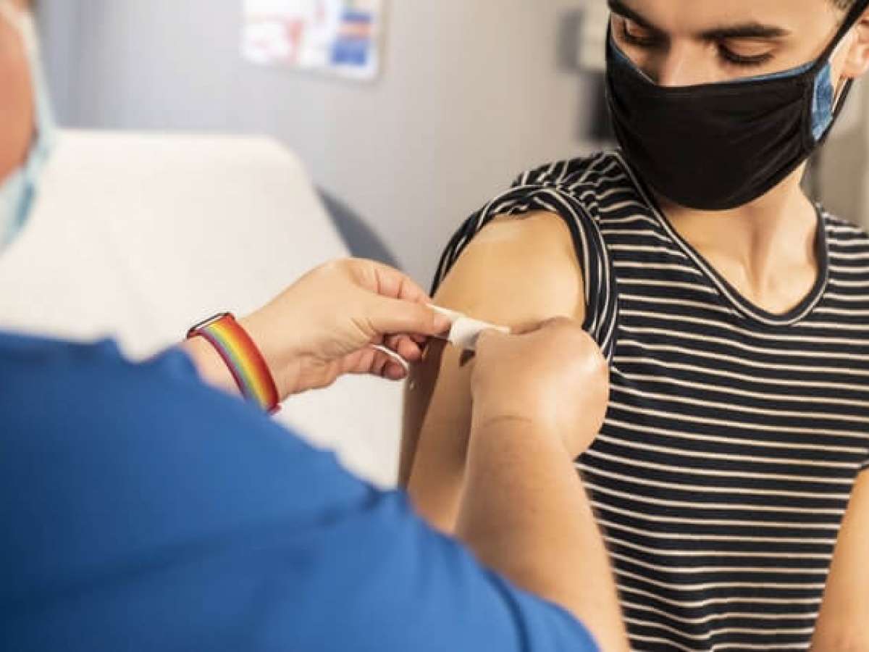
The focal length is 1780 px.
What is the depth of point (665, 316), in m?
1.261
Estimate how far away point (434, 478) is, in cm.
118.7
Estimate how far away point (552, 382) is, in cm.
100.1
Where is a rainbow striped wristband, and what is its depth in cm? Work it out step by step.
Pixel: (240, 359)
Endpoints: (209, 318), (278, 410)
Size in the image = √((278 - 209)² + (410 - 318)²) = 115 px
Real size ≈ 7.0 cm
Distance = focal length · real size / size in the image = 1780 · 7.0 / 115 = 108.3 cm
